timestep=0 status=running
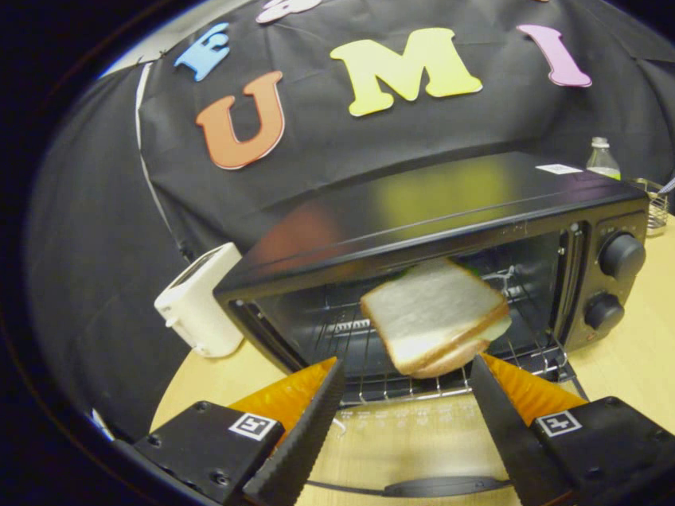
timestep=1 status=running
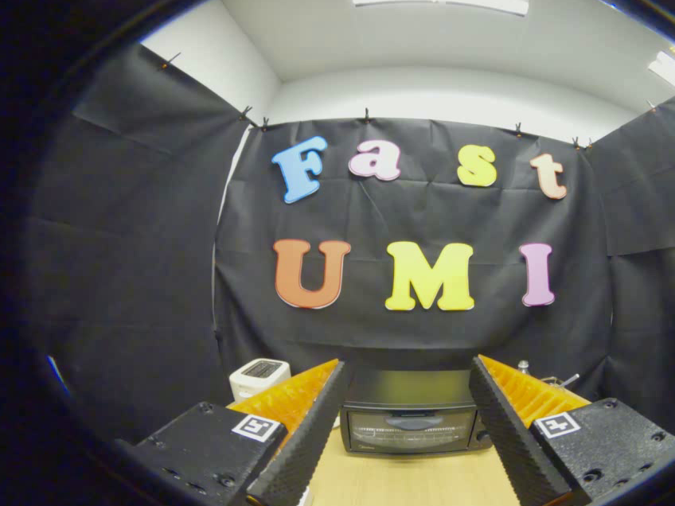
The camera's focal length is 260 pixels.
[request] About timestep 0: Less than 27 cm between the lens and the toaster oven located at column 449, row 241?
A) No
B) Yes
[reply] B) Yes
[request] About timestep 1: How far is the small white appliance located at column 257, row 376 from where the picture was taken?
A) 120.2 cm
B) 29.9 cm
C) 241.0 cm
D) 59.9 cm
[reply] D) 59.9 cm
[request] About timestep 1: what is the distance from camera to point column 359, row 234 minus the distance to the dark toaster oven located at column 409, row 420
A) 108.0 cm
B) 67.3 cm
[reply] B) 67.3 cm
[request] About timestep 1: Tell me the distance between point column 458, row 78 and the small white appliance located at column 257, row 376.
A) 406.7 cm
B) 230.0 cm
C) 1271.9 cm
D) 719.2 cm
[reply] B) 230.0 cm
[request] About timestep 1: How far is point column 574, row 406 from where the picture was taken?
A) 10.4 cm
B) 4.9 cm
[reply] B) 4.9 cm
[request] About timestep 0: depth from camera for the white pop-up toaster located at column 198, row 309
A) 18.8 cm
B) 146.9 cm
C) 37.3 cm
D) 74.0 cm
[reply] C) 37.3 cm
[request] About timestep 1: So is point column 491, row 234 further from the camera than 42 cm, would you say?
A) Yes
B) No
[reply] A) Yes
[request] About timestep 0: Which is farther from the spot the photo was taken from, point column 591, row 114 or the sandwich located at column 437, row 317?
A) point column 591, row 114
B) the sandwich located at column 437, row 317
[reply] A) point column 591, row 114
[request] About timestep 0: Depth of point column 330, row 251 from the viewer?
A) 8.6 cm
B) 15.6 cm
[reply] B) 15.6 cm
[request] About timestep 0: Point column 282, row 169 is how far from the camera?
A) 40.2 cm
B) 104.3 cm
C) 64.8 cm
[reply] C) 64.8 cm
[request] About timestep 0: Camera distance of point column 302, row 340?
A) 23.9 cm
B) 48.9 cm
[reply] A) 23.9 cm
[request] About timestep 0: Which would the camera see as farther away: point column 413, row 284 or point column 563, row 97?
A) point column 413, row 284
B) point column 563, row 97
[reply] B) point column 563, row 97
